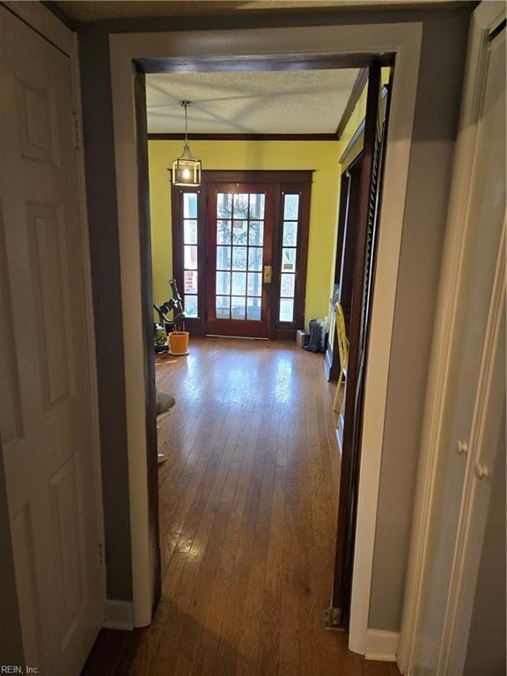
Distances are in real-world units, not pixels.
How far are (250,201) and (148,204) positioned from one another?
4.42 meters

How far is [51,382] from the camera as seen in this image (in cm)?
130

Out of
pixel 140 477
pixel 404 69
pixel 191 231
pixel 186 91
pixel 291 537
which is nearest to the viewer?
pixel 404 69

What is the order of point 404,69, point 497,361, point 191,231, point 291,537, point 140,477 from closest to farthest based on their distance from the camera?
1. point 497,361
2. point 404,69
3. point 140,477
4. point 291,537
5. point 191,231

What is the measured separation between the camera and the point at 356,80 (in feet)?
10.5

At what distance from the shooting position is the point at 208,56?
128 centimetres

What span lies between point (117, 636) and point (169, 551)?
49cm

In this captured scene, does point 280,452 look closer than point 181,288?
Yes

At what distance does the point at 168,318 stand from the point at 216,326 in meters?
0.69

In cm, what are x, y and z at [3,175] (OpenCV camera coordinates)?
(-60, -39, 104)

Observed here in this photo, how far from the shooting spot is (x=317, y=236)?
18.7ft

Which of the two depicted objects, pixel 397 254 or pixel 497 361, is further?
pixel 397 254

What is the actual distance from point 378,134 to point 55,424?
4.48ft

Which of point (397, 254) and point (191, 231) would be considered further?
point (191, 231)

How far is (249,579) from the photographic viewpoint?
6.56 feet

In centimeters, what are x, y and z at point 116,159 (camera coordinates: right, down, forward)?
(-44, -57, 138)

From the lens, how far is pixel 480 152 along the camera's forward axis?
3.72 feet

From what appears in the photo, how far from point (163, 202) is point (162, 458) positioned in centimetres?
402

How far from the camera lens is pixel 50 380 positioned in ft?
4.24

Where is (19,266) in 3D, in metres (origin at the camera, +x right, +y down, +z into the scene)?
(-0.60, -0.18, 1.11)

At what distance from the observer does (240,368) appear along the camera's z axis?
16.0ft

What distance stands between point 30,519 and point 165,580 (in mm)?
1006

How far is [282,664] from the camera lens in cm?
160
